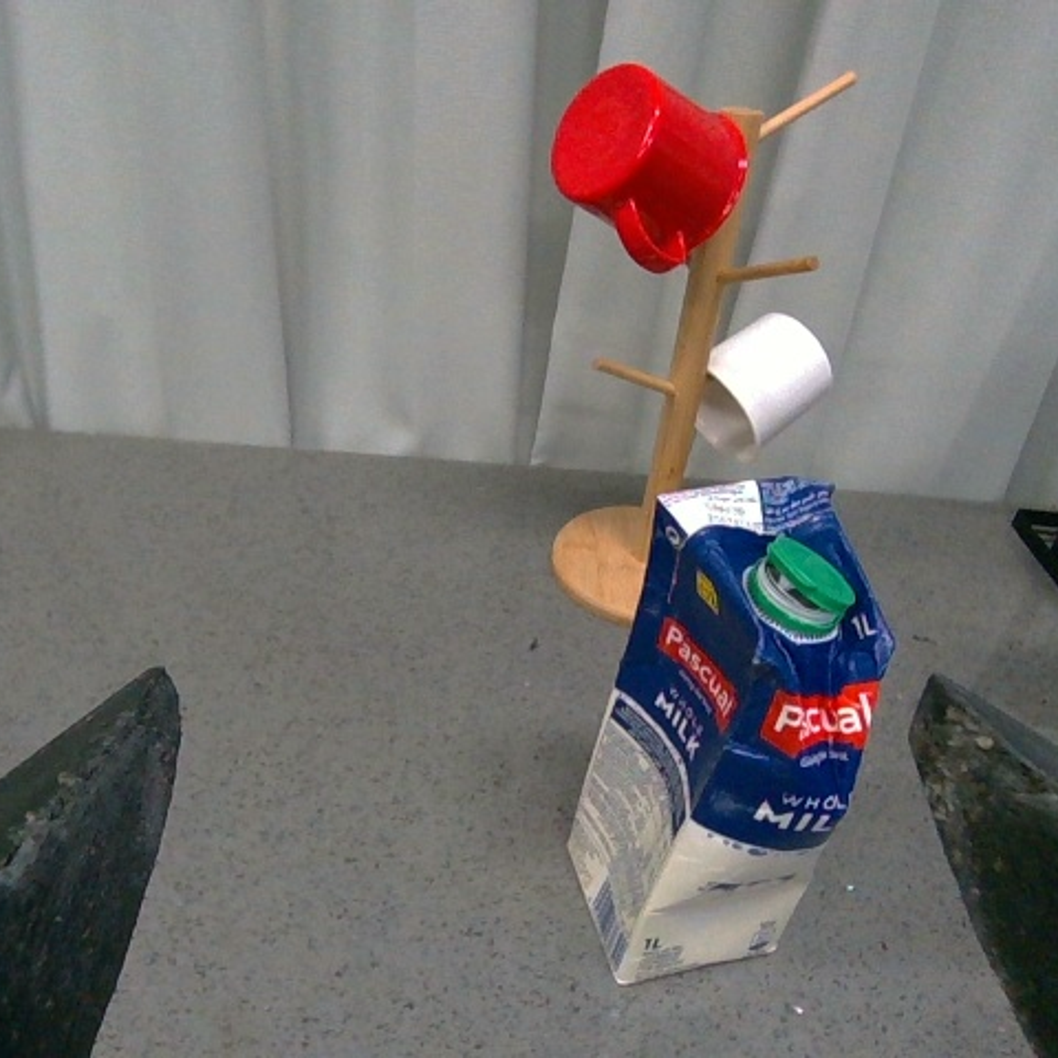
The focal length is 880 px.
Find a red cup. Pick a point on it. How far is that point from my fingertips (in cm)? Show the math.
Where the fingertips would meet: pixel (545, 702), depth ≈ 10.2 cm
Red cup: pixel (646, 159), depth ≈ 39.3 cm
Ahead = object depth - fingertip depth = 39.3 - 10.2 = 29.1 cm
Right of the fingertips ≈ 7.5 cm
Down from the fingertips ≈ -19.0 cm
Straight-line distance = √(ahead² + right² + down²) = √(29.1² + 7.5² + (-19.0)²) = 35.6 cm
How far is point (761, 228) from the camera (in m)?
0.595
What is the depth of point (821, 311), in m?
0.632
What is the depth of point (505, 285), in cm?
63.3
